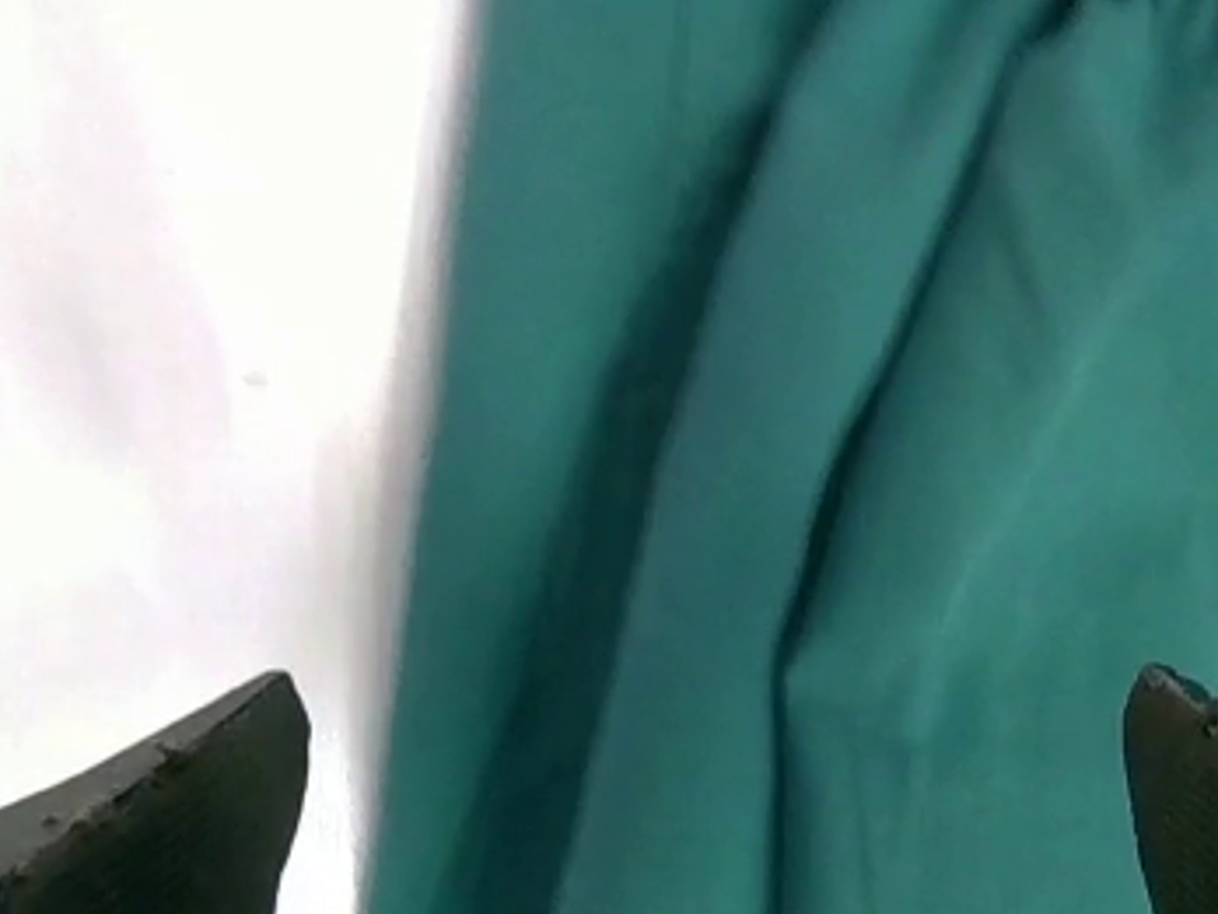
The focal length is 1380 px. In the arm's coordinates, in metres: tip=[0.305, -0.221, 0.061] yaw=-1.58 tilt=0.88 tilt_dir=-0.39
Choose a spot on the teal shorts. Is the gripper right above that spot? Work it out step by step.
Teal shorts: at (1153, 173)
Going straight down, the gripper lands at: (576, 619)
Error right in the image ≈ 0.069 m
Error up in the image ≈ 0.060 m
Image right, in the arm's axes = (cos(yaw), sin(yaw)) = (cos(-1.58), sin(-1.58)) = (-0.009, -1.000)
Image up, in the arm's axes = (-sin(yaw), cos(yaw)) = (1.000, -0.009)
Move = error right × image right + error up × image up = 0.069 × (-0.009, -1.000) + 0.060 × (1.000, -0.009) = (0.059, -0.070) m
New position = tip + move = (0.305, -0.221) + (0.059, -0.070) = (0.364, -0.291) m
Length of the move = √(0.059² + (-0.070)²) = 0.092 m
Lined up (within 0.02 m)? 0.092 ≥ 0.02, so no
